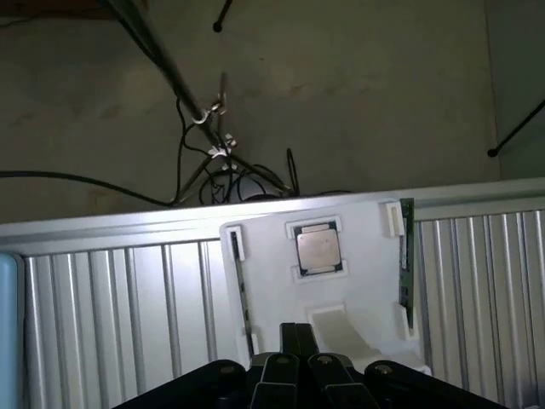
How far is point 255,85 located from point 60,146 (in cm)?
74.0

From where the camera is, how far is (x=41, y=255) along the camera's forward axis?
0.353 meters

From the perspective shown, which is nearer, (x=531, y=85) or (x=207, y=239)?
(x=207, y=239)

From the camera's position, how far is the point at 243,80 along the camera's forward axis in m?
1.244

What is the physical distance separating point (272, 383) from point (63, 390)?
37.3 centimetres

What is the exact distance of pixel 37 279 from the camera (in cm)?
35.2

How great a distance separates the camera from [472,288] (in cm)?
37.8

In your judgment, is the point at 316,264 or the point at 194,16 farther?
the point at 194,16

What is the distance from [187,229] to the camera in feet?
1.187

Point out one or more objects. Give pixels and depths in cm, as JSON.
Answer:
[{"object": "thin green ram", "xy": [406, 265], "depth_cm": 35.1}]

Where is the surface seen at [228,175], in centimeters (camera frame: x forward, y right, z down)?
(116.7, -15.0, -11.3)

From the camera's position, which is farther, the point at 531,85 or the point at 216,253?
the point at 531,85

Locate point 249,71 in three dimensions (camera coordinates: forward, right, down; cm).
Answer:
(124.7, -8.2, -51.2)

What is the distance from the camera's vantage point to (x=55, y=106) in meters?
1.210

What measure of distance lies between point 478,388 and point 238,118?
1073 millimetres

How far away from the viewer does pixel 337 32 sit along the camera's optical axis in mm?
1273

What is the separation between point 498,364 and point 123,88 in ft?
4.341

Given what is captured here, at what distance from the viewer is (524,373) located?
14.86 inches
